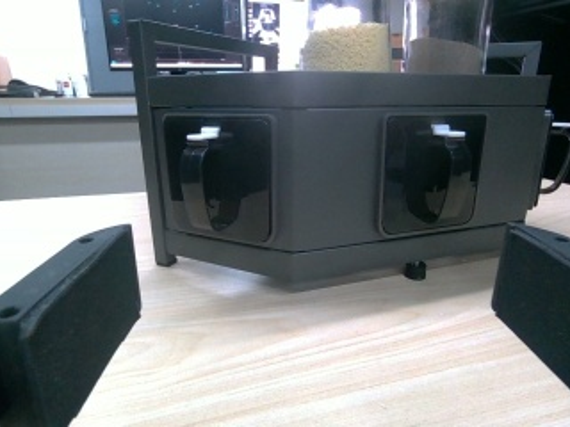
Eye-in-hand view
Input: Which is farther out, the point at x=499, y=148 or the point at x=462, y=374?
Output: the point at x=499, y=148
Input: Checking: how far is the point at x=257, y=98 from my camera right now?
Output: 22.2 centimetres
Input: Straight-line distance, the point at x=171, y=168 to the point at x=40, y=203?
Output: 33.0 centimetres
